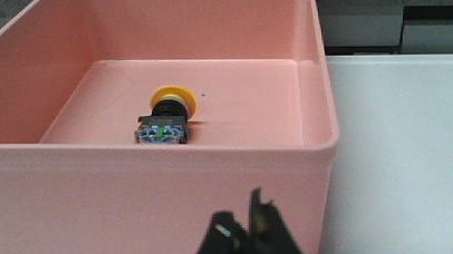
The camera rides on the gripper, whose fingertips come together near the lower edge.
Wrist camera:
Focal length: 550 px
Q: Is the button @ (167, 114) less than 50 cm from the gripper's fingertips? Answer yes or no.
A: Yes.
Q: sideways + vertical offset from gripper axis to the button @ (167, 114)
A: 5.9 cm to the left, then 9.0 cm down.
